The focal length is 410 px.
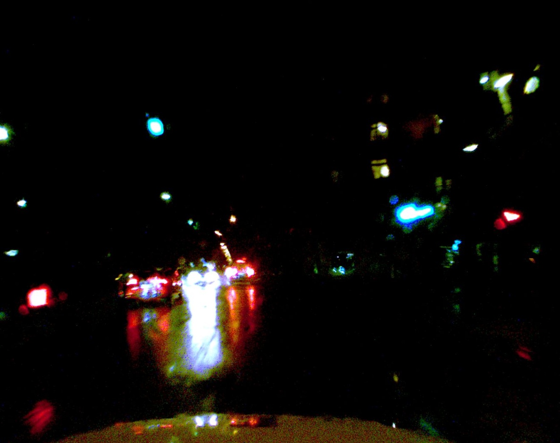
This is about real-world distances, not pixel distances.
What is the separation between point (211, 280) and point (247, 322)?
27.4m

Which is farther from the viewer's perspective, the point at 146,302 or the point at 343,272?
the point at 343,272

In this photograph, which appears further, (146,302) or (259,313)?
(146,302)

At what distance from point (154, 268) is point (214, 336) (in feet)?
29.7

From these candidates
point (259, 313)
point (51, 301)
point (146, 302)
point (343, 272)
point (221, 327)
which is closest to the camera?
point (51, 301)

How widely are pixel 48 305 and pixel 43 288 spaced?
0.34 m

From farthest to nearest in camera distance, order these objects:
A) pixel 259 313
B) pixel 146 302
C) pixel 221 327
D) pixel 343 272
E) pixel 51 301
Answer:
pixel 343 272 → pixel 146 302 → pixel 259 313 → pixel 221 327 → pixel 51 301

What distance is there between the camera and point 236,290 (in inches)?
1271

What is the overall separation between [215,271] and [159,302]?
2065cm

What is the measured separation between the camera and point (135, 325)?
1548cm

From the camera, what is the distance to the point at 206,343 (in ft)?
22.9

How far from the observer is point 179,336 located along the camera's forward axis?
7730 mm

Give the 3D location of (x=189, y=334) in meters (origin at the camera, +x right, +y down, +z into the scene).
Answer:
(-1.86, 2.25, 8.00)

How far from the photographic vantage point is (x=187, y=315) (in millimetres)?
10236

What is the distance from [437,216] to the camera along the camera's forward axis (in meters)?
38.7

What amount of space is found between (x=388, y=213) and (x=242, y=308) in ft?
99.1

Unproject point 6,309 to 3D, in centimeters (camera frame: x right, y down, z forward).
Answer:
(-456, 144, 632)

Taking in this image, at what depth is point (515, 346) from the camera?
261 inches

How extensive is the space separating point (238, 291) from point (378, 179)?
57.5ft

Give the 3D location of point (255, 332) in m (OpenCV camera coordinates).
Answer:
(-0.54, 2.24, 8.26)

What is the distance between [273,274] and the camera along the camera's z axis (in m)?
51.8

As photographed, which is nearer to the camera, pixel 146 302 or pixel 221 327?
pixel 221 327

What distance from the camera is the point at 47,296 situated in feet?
21.8
